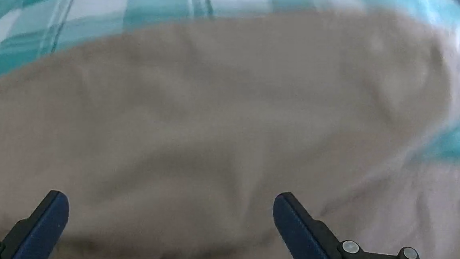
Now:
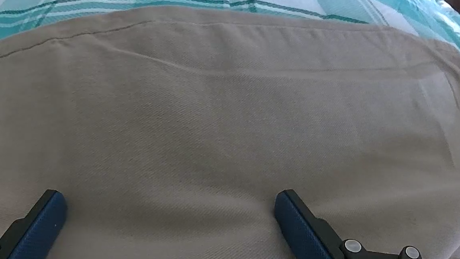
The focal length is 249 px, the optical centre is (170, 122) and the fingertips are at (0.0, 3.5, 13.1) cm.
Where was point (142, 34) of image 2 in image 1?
[135, 54]
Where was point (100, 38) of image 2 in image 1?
[105, 58]
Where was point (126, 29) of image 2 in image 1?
[123, 51]
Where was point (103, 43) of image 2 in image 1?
[108, 62]
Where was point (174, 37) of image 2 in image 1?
[159, 53]
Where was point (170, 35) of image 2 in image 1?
[156, 52]
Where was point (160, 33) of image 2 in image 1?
[149, 52]
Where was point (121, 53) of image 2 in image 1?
[123, 67]
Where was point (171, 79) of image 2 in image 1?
[161, 89]
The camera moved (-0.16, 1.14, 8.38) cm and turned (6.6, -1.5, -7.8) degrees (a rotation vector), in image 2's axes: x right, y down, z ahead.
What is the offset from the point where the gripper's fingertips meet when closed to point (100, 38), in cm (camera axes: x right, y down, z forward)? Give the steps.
Match in image 1: (105, 58)
Lens distortion: small
With the camera's turn undone = (105, 58) rotated by (-6.6, 1.5, 7.8) degrees = (120, 81)
Parallax in y = 81 − 38 = 43 px
Pixels from centre = 81 − 122 = -41 px
Depth = (focal length × move down − pixels from centre × move ahead) ÷ parallax = (249 × 1.14 − (-41) × 8.38) ÷ 43 = (283.86 − (-343.58)) ÷ 43 = 627.44 ÷ 43 = 14.6 cm
Right of the camera ≈ -4.4 cm
Down from the camera ≈ -5.3 cm
Offset = (right, down, depth) − fingertips = (-4.4, -5.3, 14.6) − (0.0, 3.5, 13.1) = (-4.4, -8.8, 1.5) cm
Is that point where the fingertips would close? no
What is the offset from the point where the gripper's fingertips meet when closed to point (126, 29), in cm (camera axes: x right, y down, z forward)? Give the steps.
Match in image 1: (123, 51)
Lens distortion: small
With the camera's turn undone = (123, 51) rotated by (-6.6, 1.5, 7.8) degrees = (139, 76)
Parallax in y = 76 − 29 = 47 px
Pixels from centre = 76 − 122 = -46 px
Depth = (focal length × move down − pixels from centre × move ahead) ÷ parallax = (249 × 1.14 − (-46) × 8.38) ÷ 47 = (283.86 − (-385.48)) ÷ 47 = 669.34 ÷ 47 = 14.2 cm
Right of the camera ≈ -2.6 cm
Down from the camera ≈ -5.6 cm
Offset = (right, down, depth) − fingertips = (-2.6, -5.6, 14.2) − (0.0, 3.5, 13.1) = (-2.6, -9.1, 1.1) cm
Is that point where the fingertips would close? no
